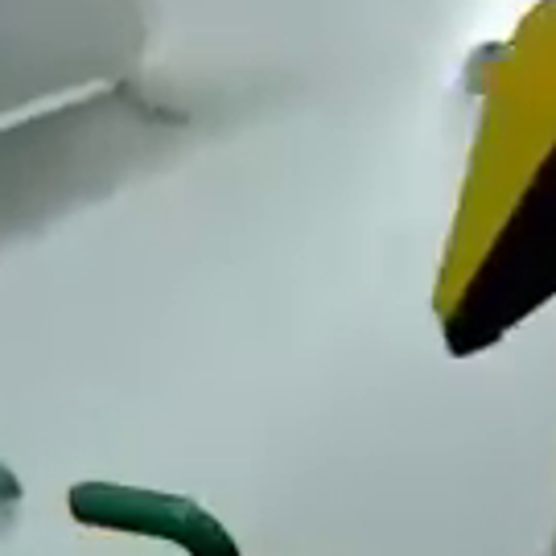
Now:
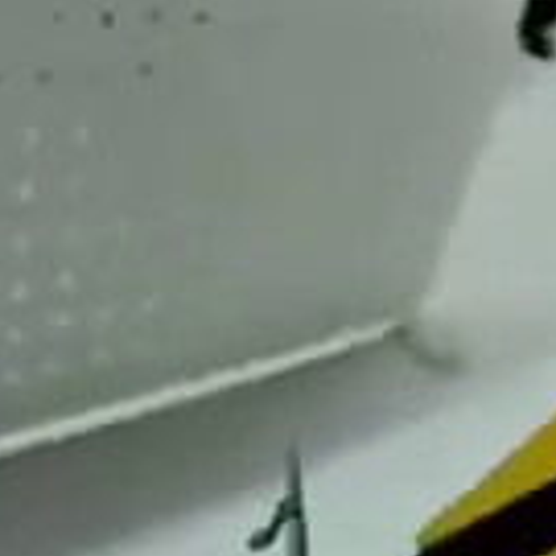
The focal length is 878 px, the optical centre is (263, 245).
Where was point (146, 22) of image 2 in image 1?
out of view
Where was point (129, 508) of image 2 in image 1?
out of view
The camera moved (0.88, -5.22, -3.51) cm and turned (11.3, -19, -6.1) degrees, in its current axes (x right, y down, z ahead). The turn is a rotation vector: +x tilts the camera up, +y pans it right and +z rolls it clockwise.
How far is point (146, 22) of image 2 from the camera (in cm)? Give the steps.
Same point in image 1: out of view, so can't triangulate
Depth by eye ≈ 37.6 cm
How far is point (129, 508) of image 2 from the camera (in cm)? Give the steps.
Same point in image 1: out of view, so can't triangulate
Depth by eye ≈ 42.9 cm
